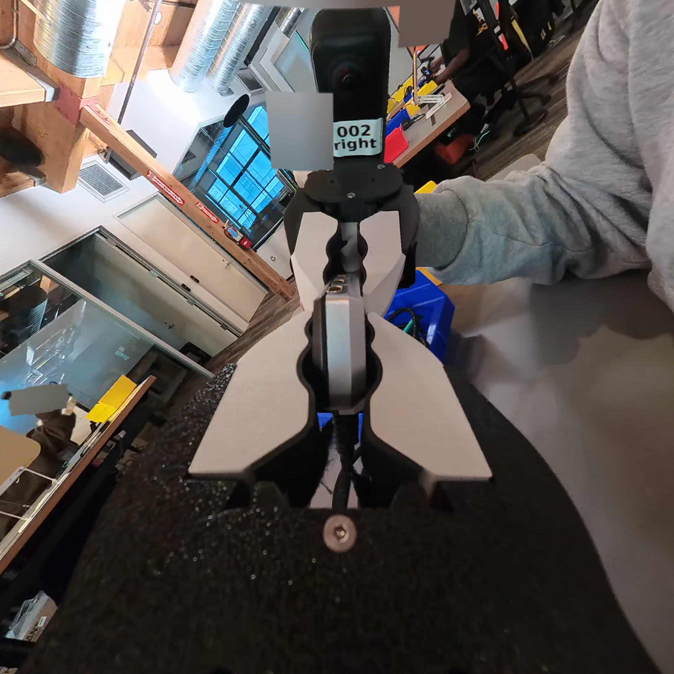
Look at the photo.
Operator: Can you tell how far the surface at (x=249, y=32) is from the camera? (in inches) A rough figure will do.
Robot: Estimated at 160 inches.
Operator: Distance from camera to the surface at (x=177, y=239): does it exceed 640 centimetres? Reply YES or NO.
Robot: NO
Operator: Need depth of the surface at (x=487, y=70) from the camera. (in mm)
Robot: 2314 millimetres, roughly.
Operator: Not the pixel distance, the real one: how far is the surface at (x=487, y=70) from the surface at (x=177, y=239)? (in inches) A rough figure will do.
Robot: That's roughly 180 inches.
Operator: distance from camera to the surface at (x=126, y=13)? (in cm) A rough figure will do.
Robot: 322 centimetres.
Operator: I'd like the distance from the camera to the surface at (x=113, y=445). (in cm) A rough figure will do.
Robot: It's 144 centimetres away.
